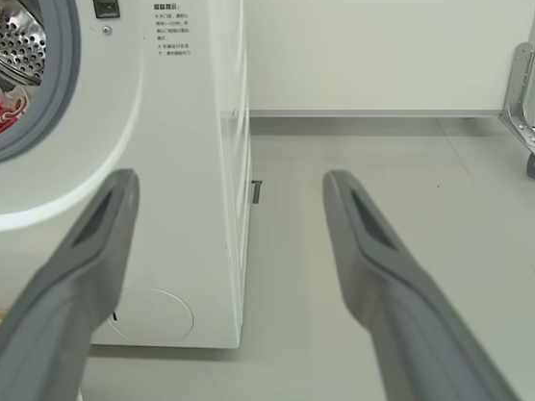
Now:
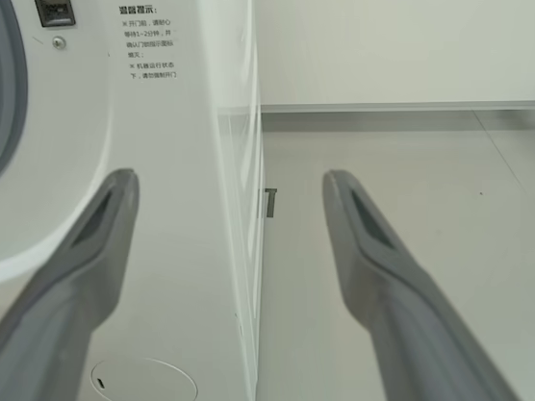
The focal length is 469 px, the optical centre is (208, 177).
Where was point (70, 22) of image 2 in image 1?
[116, 15]
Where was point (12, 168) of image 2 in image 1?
[60, 127]
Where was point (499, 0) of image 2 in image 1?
[455, 22]
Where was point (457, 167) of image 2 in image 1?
[420, 165]
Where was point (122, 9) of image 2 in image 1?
[155, 5]
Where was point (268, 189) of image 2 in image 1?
[255, 179]
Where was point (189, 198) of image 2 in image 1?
[194, 150]
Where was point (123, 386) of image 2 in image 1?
[132, 318]
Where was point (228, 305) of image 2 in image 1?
[221, 241]
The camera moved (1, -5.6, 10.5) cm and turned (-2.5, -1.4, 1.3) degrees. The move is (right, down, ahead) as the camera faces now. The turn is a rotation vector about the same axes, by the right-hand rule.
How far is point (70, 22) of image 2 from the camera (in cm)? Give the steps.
In image 1: (116, 15)
Lens distortion: small
Without the rotation = (116, 15) rotated by (2.5, 1.4, -1.3) degrees = (123, -5)
Parallax in x = 123 − 70 = 53 px
Pixels from centre = 123 − 208 = -85 px
Depth = (focal length × move right − pixels from centre × move ahead) ÷ parallax = (469 × 1 − (-85) × 10.5) ÷ 53 = (469 − (-892.5)) ÷ 53 = 1361.5 ÷ 53 = 25.7 cm
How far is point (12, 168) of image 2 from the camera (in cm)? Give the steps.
In image 1: (60, 127)
Lens distortion: small
Without the rotation = (60, 127) rotated by (2.5, 1.4, -1.3) degrees = (70, 110)
Parallax in x = 70 − 12 = 58 px
Pixels from centre = 70 − 208 = -138 px
Depth = (focal length × move right − pixels from centre × move ahead) ÷ parallax = (469 × 1 − (-138) × 10.5) ÷ 58 = (469 − (-1449)) ÷ 58 = 1918 ÷ 58 = 33.1 cm
